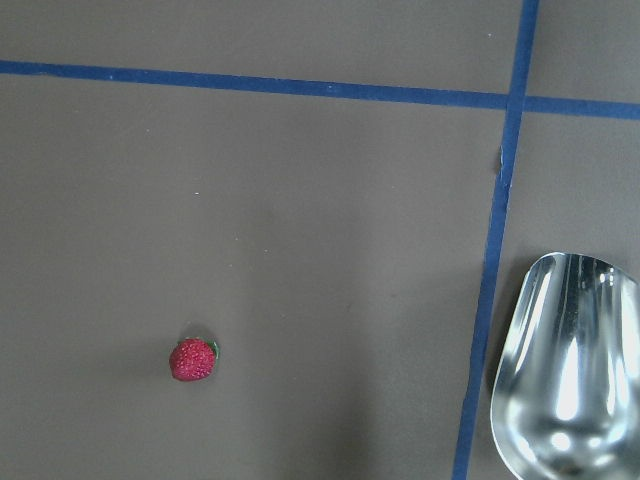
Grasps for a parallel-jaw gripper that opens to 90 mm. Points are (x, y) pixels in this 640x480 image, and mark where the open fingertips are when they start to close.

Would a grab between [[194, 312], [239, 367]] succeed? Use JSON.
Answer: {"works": false, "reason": "slips"}

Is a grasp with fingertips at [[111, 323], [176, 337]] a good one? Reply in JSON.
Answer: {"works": false, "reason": "misses"}

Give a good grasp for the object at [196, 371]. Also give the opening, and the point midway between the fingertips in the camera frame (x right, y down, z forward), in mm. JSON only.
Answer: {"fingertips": [[175, 328], [220, 382]], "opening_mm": 53, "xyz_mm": [-92, 88, 346]}

